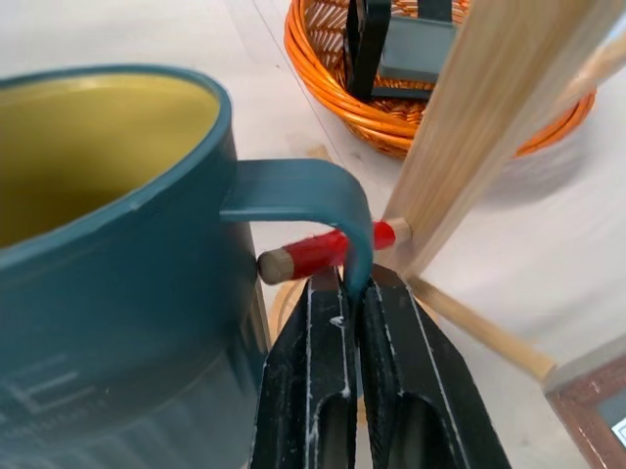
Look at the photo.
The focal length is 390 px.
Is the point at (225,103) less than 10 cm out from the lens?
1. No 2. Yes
2
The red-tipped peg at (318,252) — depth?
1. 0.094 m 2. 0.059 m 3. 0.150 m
1
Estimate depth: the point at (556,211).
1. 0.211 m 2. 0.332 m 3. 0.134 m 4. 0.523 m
2
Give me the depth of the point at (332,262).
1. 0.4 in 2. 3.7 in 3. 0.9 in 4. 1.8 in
2
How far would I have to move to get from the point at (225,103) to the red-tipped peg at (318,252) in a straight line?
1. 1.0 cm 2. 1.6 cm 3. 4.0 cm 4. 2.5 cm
3
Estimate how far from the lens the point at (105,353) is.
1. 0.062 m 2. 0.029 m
1
